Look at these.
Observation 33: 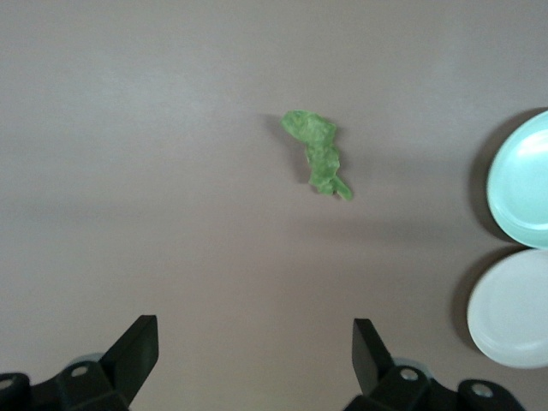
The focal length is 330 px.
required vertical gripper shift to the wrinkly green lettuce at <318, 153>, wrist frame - 4 inches up
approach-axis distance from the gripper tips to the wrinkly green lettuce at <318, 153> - 10 inches
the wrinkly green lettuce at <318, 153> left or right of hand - Right
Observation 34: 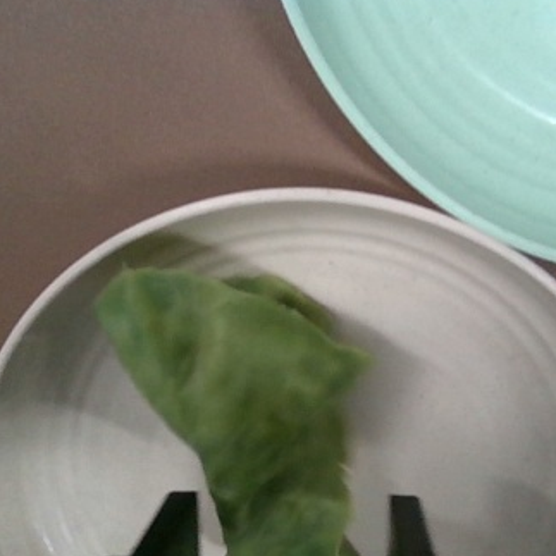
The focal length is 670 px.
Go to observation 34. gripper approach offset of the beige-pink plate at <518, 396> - 1 inch
